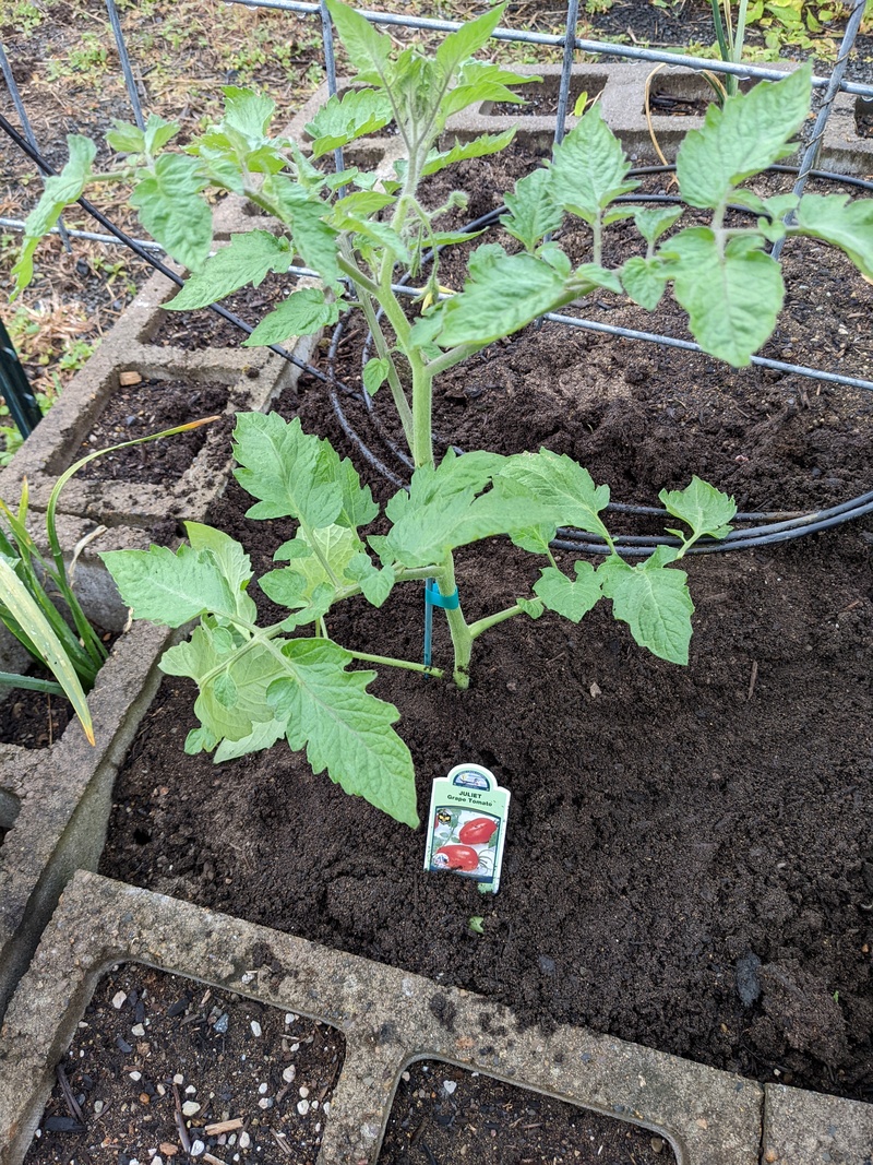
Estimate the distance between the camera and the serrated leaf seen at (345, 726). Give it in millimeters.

About 568 millimetres

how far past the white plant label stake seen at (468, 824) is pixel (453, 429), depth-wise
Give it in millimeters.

About 267 millimetres

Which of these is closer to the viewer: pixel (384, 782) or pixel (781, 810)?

Pixel (384, 782)

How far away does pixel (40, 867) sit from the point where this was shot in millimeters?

About 689 millimetres

